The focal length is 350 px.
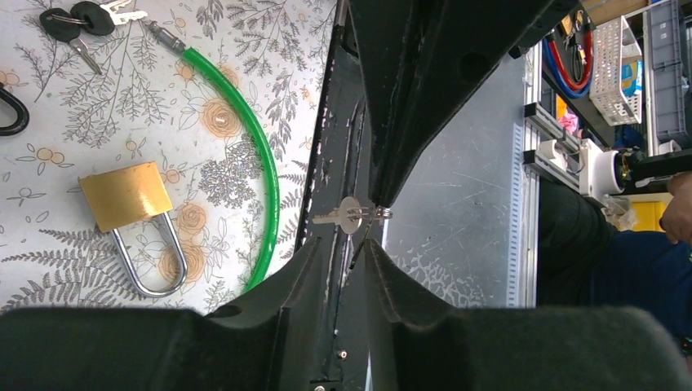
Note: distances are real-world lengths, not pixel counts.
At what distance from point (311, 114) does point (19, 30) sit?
261 mm

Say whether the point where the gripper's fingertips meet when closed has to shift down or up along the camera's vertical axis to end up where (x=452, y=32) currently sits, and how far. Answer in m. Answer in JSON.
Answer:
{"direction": "up", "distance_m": 0.059}

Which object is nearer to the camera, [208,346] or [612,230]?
[208,346]

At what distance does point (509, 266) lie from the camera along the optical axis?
68.0cm

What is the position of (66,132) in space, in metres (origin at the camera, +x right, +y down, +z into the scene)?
(-0.225, -0.053, 0.277)

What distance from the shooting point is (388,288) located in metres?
0.090

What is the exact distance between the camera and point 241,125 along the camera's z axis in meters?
0.368

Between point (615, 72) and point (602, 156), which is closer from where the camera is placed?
point (602, 156)

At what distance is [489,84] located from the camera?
2.265 feet

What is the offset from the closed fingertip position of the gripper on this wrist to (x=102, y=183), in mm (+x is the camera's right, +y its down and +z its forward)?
(-192, -31, 126)

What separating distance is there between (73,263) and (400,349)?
0.318 m

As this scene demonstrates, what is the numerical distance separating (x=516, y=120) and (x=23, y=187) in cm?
79.6

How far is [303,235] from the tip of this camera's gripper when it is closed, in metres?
0.261

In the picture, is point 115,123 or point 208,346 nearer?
point 208,346

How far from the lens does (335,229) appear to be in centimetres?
43.1

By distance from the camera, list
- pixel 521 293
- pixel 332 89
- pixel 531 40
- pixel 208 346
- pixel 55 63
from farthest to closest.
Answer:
pixel 521 293 > pixel 332 89 > pixel 55 63 > pixel 531 40 > pixel 208 346

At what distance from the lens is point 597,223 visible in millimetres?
880

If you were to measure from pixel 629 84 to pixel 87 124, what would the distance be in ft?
4.916

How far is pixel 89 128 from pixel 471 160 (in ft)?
1.810

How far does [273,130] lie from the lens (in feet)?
1.285

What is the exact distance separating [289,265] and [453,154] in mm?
533

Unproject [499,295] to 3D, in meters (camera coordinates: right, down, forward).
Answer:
(0.282, 0.179, 0.648)

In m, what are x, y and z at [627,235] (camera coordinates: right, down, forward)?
(0.742, 0.097, 0.919)

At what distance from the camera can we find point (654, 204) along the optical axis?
3.375 meters

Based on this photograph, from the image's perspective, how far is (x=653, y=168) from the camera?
83.4 cm

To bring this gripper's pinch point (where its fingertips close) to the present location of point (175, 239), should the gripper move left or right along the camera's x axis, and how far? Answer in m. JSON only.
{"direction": "left", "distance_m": 0.152}

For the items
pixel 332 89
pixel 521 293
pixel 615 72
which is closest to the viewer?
pixel 332 89
